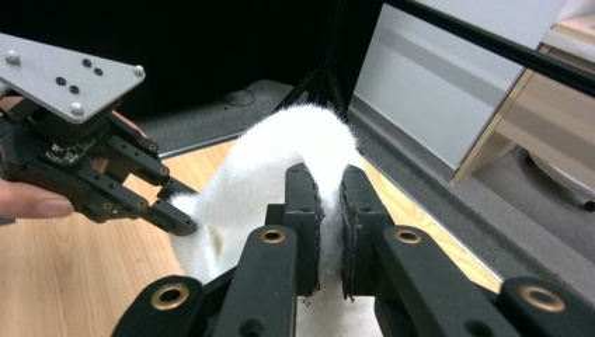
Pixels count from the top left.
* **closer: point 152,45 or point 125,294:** Point 125,294
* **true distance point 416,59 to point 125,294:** 4.7 feet
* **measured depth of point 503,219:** 4.3 feet
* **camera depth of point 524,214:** 4.5 feet
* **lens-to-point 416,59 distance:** 4.6 feet
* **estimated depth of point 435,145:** 4.8 feet
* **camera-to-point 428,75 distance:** 4.5 feet
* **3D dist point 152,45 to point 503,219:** 5.6 feet
